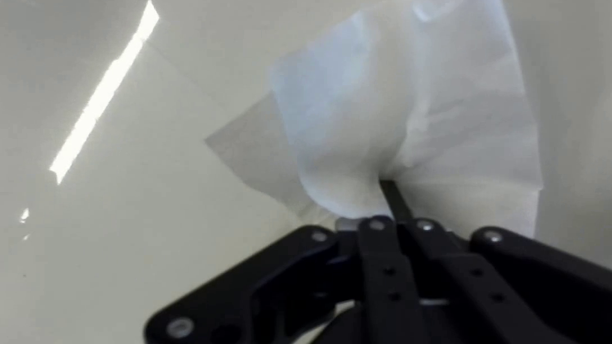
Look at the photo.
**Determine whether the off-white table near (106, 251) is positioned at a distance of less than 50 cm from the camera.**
yes

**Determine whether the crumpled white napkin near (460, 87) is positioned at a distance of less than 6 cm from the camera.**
no

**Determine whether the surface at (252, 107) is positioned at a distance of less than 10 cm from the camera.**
no

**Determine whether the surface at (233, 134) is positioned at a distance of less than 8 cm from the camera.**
no

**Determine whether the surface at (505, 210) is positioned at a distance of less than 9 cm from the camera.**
no

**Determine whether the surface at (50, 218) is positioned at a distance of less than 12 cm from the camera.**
no

